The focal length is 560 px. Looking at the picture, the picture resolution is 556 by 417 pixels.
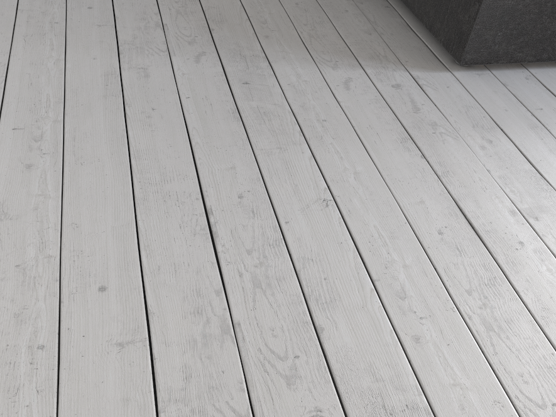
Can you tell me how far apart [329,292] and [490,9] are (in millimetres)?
1277

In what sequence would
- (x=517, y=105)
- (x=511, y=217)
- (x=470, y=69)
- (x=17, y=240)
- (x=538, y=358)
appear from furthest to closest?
(x=470, y=69), (x=517, y=105), (x=511, y=217), (x=17, y=240), (x=538, y=358)

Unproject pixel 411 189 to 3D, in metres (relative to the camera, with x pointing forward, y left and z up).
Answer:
(1.58, -0.38, 0.05)

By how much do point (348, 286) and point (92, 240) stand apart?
613 millimetres

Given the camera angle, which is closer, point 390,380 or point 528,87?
point 390,380

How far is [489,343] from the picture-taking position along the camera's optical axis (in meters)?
1.23

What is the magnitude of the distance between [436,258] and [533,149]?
67 cm

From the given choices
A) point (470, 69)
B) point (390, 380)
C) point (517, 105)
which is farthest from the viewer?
point (470, 69)

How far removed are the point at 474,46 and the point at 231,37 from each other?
0.91 metres

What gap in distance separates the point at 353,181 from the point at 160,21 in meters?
1.09

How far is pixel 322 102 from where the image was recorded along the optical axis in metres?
1.86

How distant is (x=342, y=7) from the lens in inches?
95.6

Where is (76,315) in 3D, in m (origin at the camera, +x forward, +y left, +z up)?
(1.18, 0.42, -0.22)

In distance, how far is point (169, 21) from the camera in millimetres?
2161

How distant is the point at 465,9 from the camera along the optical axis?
2004mm

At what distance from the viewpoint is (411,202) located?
1.54 metres

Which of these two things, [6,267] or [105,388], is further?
[6,267]

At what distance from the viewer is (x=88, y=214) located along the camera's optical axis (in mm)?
1390

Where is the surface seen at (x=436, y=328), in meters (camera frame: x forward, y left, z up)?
(1.25, -0.36, -0.27)

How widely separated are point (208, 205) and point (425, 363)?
0.66 meters

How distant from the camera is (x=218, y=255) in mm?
1336

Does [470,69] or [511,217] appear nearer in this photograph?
[511,217]

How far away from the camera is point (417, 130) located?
1.80 m
